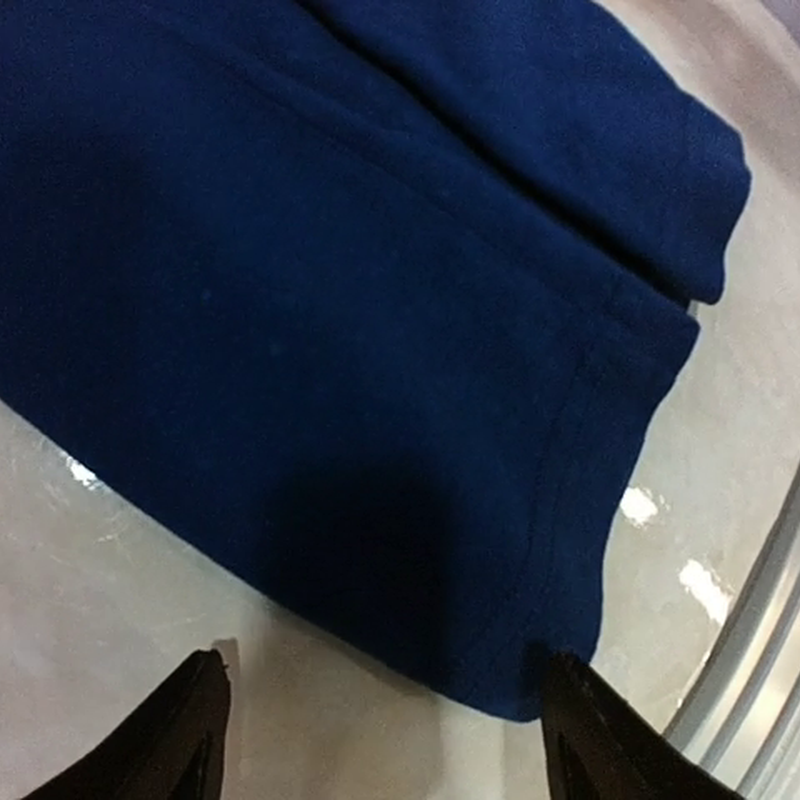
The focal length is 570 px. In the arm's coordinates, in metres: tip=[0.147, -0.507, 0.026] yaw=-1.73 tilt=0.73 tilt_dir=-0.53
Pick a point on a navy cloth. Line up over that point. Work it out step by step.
Navy cloth: at (340, 274)
Spot straight below the gripper: (352, 658)
Offset right in the picture ≈ -0.005 m
Offset up in the picture ≈ 0.085 m
Picture right, in the arm's axes = (cos(yaw), sin(yaw)) = (cos(-1.73), sin(-1.73)) = (-0.159, -0.987)
Picture up, in the arm's axes = (-sin(yaw), cos(yaw)) = (0.987, -0.159)
Move = offset right × picture right + offset up × picture up = -0.005 × (-0.159, -0.987) + 0.085 × (0.987, -0.159) = (0.085, -0.009) m
Target = tip + move = (0.147, -0.507) + (0.085, -0.009) = (0.232, -0.516) m
Length of the move = √(0.085² + (-0.009)²) = 0.085 m
Already lined up (within 0.02 m)? 0.085 ≥ 0.02, so no
